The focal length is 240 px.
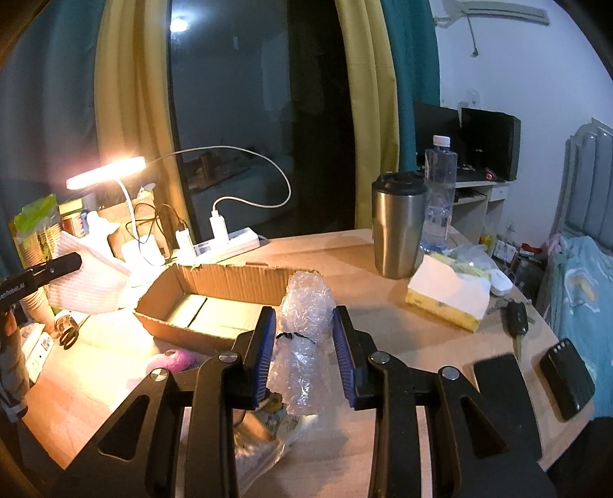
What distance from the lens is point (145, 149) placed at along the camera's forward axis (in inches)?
20.36

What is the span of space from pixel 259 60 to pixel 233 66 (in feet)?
0.397

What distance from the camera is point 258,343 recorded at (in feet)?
0.279

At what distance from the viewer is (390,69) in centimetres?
68.4

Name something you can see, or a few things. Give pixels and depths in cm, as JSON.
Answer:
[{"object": "box", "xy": [230, 284], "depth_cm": 35.7}, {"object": "steel tumbler", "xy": [399, 226], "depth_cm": 33.2}]

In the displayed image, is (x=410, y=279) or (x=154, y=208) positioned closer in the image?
(x=410, y=279)

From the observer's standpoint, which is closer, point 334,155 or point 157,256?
point 157,256

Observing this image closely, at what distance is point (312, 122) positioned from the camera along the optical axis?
35.90 inches

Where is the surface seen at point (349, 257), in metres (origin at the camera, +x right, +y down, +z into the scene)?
(0.091, 0.012, 0.461)

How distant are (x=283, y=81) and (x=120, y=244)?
0.866m

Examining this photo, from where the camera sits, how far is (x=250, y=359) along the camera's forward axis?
0.076m

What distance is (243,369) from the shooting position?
7.1 centimetres

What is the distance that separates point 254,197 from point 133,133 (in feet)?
1.751

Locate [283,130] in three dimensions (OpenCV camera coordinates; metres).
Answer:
(-0.080, -0.505, 0.898)

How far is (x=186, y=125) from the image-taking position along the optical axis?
0.660 m

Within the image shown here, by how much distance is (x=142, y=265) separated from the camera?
44.8cm

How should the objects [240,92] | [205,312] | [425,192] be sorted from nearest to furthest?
[425,192]
[205,312]
[240,92]

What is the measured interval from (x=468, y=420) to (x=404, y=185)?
0.313 m
